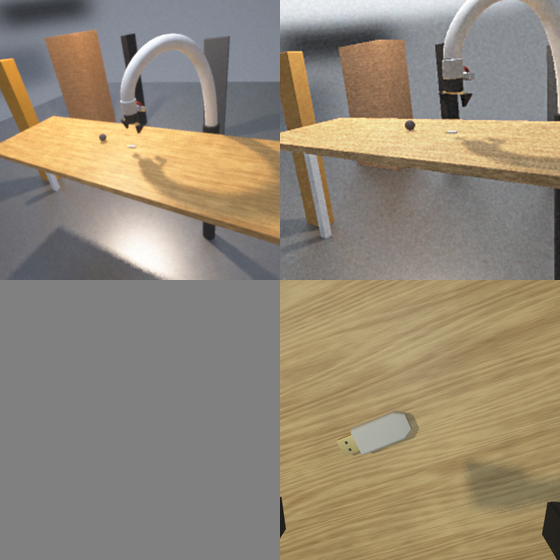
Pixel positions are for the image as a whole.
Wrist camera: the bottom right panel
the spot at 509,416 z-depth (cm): 19.2
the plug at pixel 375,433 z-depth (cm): 18.7
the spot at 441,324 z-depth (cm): 17.5
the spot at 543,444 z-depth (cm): 19.8
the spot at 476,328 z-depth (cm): 17.6
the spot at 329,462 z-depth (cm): 20.3
